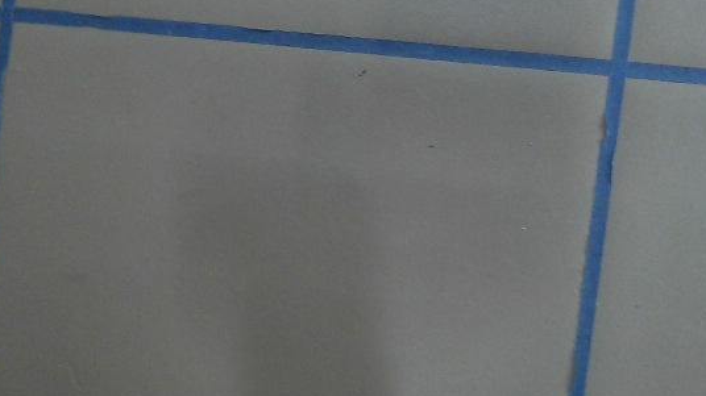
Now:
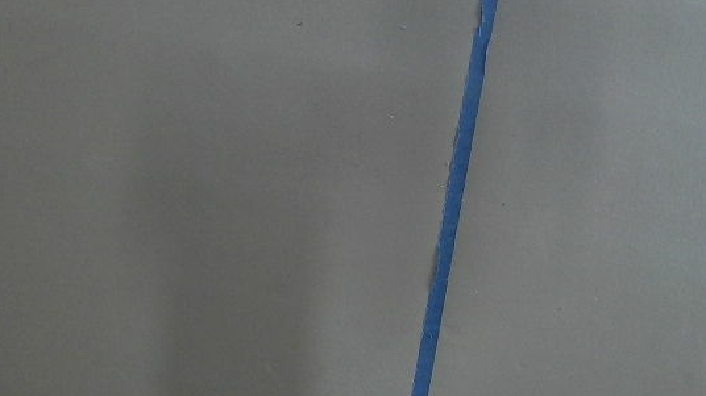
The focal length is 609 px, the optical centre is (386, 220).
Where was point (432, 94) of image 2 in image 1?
[562, 204]
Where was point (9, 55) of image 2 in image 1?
[164, 188]
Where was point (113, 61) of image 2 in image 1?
[260, 188]
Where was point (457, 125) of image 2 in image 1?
[588, 233]
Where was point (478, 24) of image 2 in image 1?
[603, 136]
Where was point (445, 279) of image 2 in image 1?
[584, 380]
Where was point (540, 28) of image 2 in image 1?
[663, 137]
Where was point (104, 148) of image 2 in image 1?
[254, 269]
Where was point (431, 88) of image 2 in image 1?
[560, 199]
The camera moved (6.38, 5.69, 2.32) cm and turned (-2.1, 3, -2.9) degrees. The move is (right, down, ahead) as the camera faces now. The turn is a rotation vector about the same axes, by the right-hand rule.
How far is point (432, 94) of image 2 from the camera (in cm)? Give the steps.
Same point in image 1: (562, 204)
Lens distortion: small
Without the rotation = (562, 204) rotated by (2.1, -3, 2.9) degrees = (529, 190)
Disparity in x = 529 − 432 = 97 px
Pixels from centre = 529 − 386 = 143 px
Depth = (focal length × move right − pixels from centre × move ahead) / disparity = (609 × 6.38 − 143 × 2.32) / 97 = (3885.42 − 331.76) / 97 = 3553.66 / 97 = 36.6 cm
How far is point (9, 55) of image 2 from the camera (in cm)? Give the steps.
Same point in image 1: (164, 188)
Lens distortion: small
Without the rotation = (164, 188) rotated by (2.1, -3, 2.9) degrees = (129, 152)
Disparity in x = 129 − 9 = 120 px
Pixels from centre = 129 − 386 = -257 px
Depth = (focal length × move right − pixels from centre × move ahead) / disparity = (609 × 6.38 − (-257) × 2.32) / 120 = (3885.42 − (-596.24)) / 120 = 4481.66 / 120 = 37.3 cm
